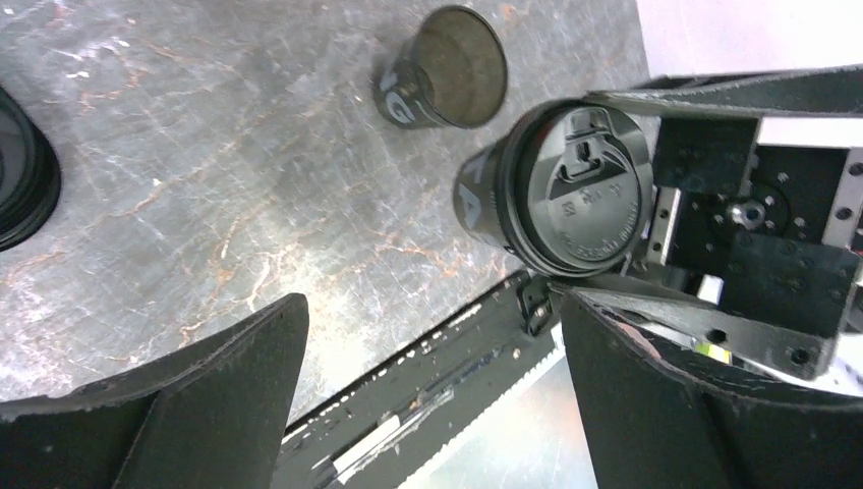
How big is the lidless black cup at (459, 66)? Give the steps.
Physical size ≈ 10.1 cm
Edge pixels: (406, 128), (492, 30)
Size in pixels = √((492 - 406)² + (128 - 30)²) = 130 px
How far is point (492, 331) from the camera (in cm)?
48.4
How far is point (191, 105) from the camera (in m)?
0.307
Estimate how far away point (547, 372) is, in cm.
54.1
